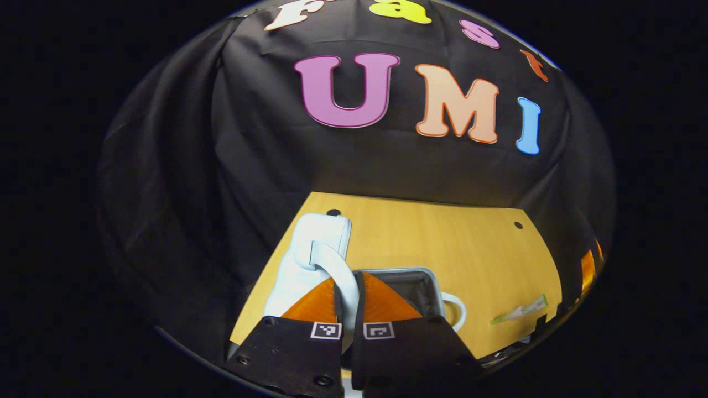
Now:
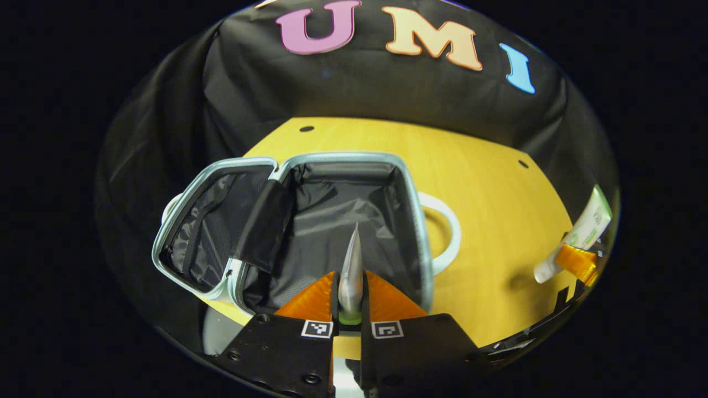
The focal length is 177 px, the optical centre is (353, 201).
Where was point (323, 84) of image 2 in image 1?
[350, 165]
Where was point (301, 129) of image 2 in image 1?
[328, 212]
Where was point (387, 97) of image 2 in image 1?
[408, 179]
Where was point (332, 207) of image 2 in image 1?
hidden
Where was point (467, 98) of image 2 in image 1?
[474, 175]
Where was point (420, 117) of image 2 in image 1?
[433, 194]
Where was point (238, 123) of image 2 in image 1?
[255, 191]
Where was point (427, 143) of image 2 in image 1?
[440, 223]
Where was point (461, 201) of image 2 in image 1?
[465, 277]
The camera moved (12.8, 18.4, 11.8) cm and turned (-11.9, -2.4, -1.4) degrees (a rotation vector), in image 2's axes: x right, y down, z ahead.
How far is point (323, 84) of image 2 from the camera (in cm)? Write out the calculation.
In image 1: (350, 165)
Lens distortion: too large to triangulate
Estimated depth ≈ 48.7 cm
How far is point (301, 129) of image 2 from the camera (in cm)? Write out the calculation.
In image 1: (328, 212)
Lens distortion: too large to triangulate
Estimated depth ≈ 58.1 cm
